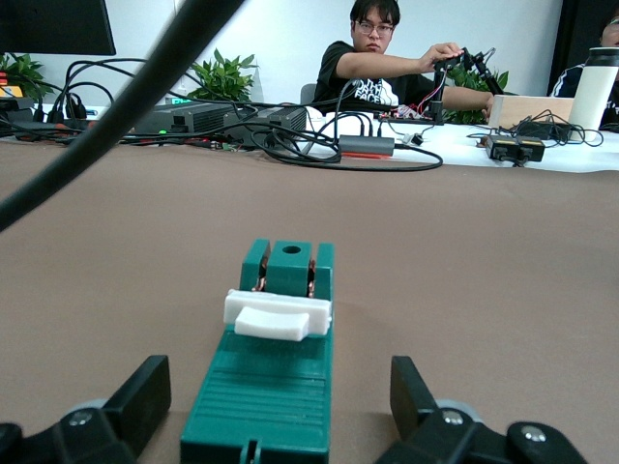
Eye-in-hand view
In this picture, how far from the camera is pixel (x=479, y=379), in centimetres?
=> Around 17.2cm.
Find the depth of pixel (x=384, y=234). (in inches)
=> It's roughly 12.8in from the lens.
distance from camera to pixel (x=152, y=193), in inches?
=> Somewhere near 16.1in.
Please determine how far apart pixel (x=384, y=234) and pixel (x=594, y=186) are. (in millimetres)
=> Best guess: 369mm.
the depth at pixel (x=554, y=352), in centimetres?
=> The camera is 19.1cm from pixel (x=554, y=352).
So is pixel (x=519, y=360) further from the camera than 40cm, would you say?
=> nope
